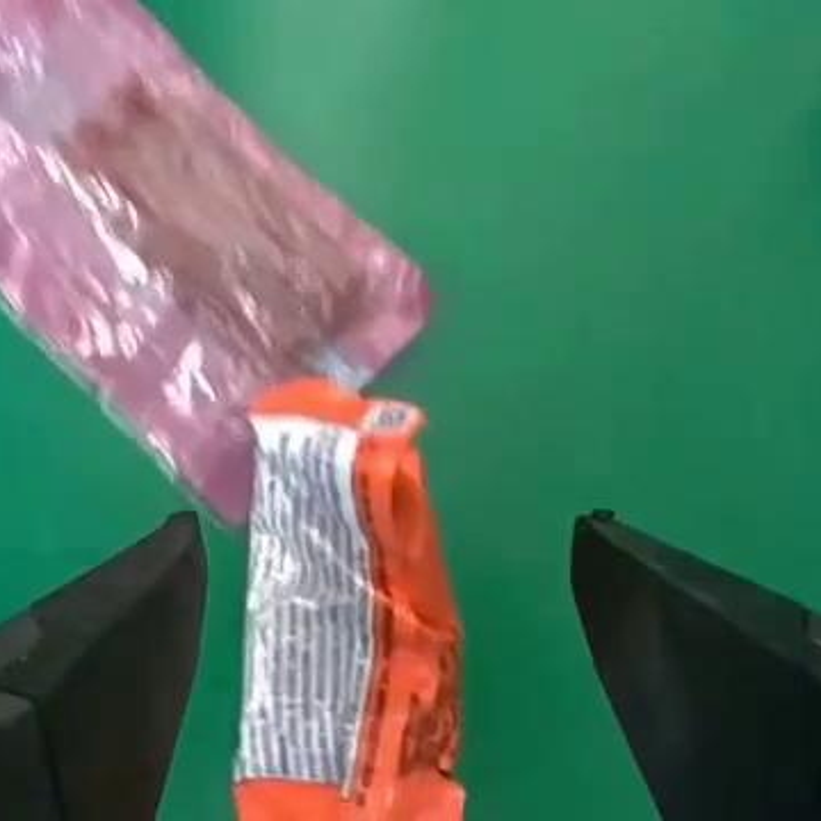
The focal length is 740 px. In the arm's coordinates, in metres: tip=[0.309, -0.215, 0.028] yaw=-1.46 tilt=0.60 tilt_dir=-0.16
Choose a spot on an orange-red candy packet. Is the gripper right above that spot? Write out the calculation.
Orange-red candy packet: at (343, 628)
Spot straight below the gripper: (375, 549)
Offset right in the image ≈ -0.004 m
Offset up in the image ≈ -0.013 m
Image right, in the arm's axes = (cos(yaw), sin(yaw)) = (cos(-1.46), sin(-1.46)) = (0.111, -0.994)
Image up, in the arm's axes = (-sin(yaw), cos(yaw)) = (0.994, 0.111)
Move = offset right × image right + offset up × image up = -0.004 × (0.111, -0.994) + (-0.013) × (0.994, 0.111) = (-0.013, 0.003) m
Goal = tip + move = (0.309, -0.215) + (-0.013, 0.003) = (0.296, -0.212) m
Length of the move = √((-0.013)² + 0.003²) = 0.013 m
Lined up (within 0.02 m)? 0.013 < 0.02, so yes
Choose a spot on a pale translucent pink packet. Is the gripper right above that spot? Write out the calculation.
Pale translucent pink packet: at (126, 252)
Spot straight below the gripper: (375, 549)
Offset right in the image ≈ -0.045 m
Offset up in the image ≈ 0.058 m
Image right, in the arm's axes = (cos(yaw), sin(yaw)) = (cos(-1.46), sin(-1.46)) = (0.111, -0.994)
Image up, in the arm's axes = (-sin(yaw), cos(yaw)) = (0.994, 0.111)
Move = offset right × image right + offset up × image up = -0.045 × (0.111, -0.994) + 0.058 × (0.994, 0.111) = (0.053, 0.051) m
Goal = tip + move = (0.309, -0.215) + (0.053, 0.051) = (0.362, -0.164) m
Length of the move = √(0.053² + 0.051²) = 0.074 m
Lined up (within 0.02 m)? 0.074 ≥ 0.02, so no
